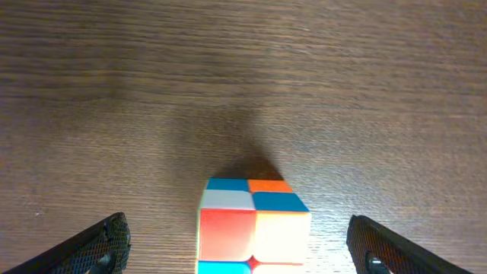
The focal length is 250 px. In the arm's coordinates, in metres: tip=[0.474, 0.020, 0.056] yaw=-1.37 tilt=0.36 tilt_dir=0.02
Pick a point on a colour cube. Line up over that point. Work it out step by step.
Colour cube: pixel (254, 221)
Going straight down, the gripper lands at: (239, 213)
Gap right in the image ≈ 0.007 m
Gap up in the image ≈ -0.004 m
Image right, in the arm's axes = (cos(yaw), sin(yaw)) = (cos(-1.37), sin(-1.37)) = (0.199, -0.980)
Image up, in the arm's axes = (-sin(yaw), cos(yaw)) = (0.980, 0.199)
Move = gap right × image right + gap up × image up = 0.007 × (0.199, -0.980) + (-0.004) × (0.980, 0.199) = (-0.003, -0.008) m
New position = tip + move = (0.474, 0.020) + (-0.003, -0.008) = (0.471, 0.012) m
Length of the move = √((-0.003)² + (-0.008)²) = 0.009 m
Lined up already (within 0.02 m)? 0.009 < 0.02, so yes
